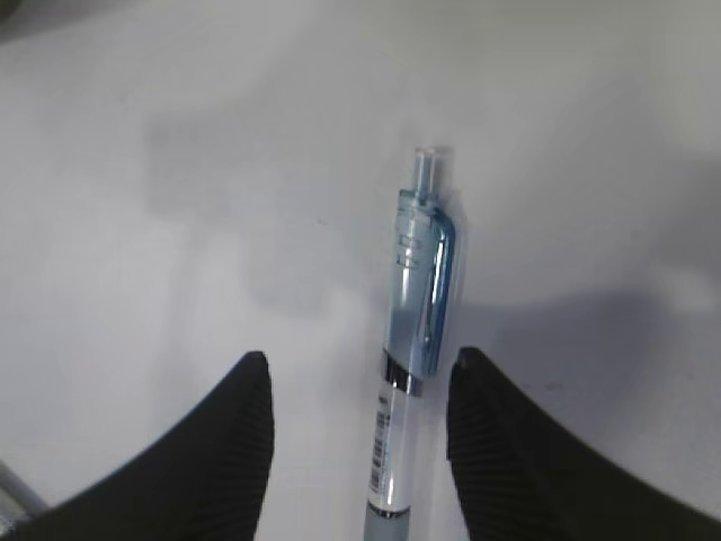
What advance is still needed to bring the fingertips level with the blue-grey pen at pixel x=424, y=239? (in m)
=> roughly 0.030 meters
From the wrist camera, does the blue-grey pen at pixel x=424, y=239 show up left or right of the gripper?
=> right
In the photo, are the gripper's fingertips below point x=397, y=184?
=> yes
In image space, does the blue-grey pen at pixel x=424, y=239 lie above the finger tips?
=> yes
